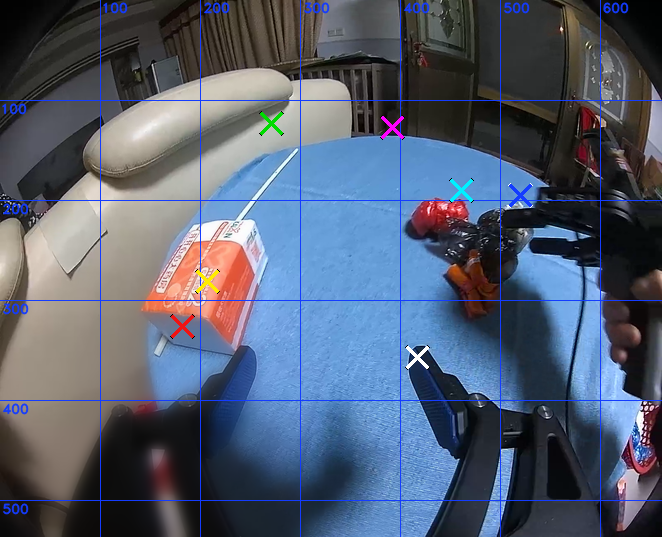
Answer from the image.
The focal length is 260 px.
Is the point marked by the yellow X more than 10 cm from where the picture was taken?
Yes
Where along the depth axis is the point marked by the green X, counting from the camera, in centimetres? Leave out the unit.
55.9
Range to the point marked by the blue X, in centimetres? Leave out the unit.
42.3
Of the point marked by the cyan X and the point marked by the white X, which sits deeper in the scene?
point marked by the cyan X
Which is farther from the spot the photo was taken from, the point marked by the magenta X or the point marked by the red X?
point marked by the magenta X
